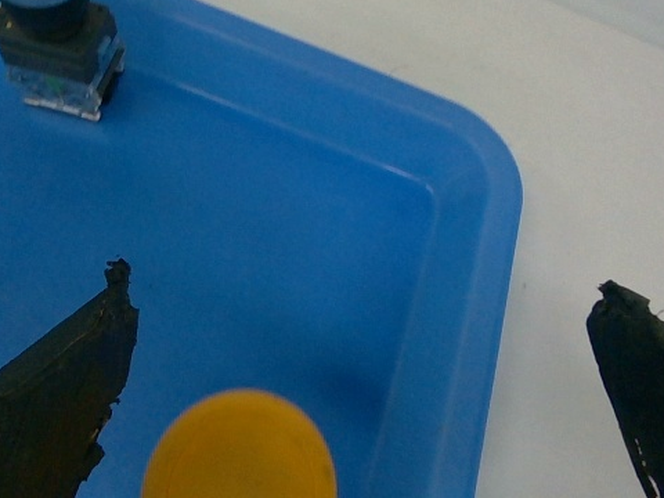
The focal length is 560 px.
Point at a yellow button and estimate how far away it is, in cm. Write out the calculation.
Location: (238, 448)
Opposite edges: (158, 443), (325, 443)
Apparent size = 325 - 158 = 167 px
True size ~ 3.3 cm
Distance from the camera = focal length * true size / apparent size = 560 * 3.3 / 167 = 11.1 cm
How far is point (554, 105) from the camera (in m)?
0.279
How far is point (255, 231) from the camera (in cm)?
21.4
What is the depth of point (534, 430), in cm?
19.7
